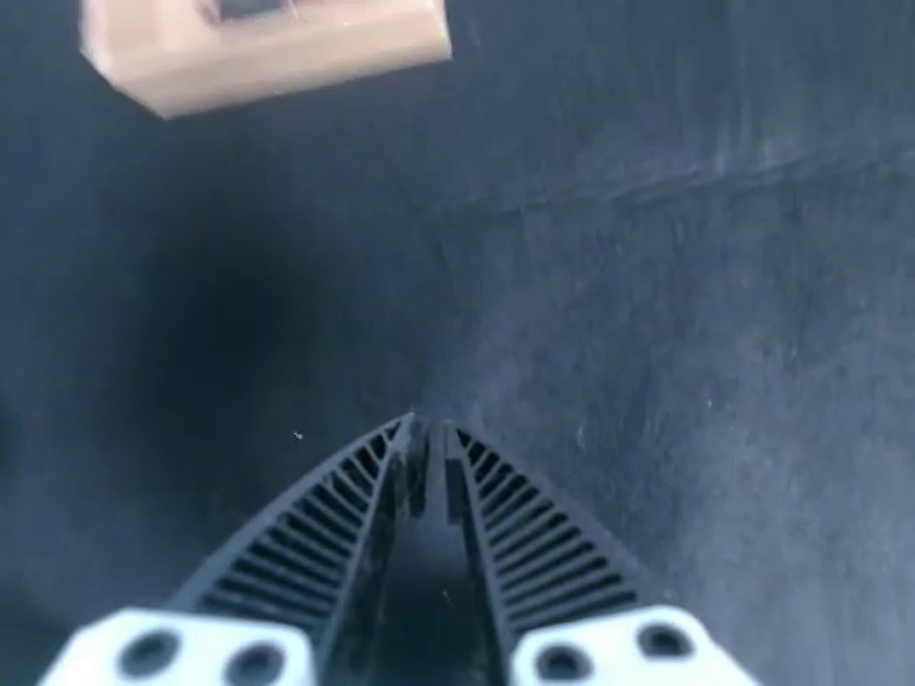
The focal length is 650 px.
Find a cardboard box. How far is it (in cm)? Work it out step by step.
Position in the image: (268, 49)
Opposite edges: (87, 59), (448, 59)
Span in pixels = 448 - 87 = 361 px
Physical span ~ 16.0 cm
Depth = focal length * physical span / span in pixels = 650 * 16.0 / 361 = 28.8 cm
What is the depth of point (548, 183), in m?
0.299
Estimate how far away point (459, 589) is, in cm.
28.0
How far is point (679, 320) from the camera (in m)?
0.282
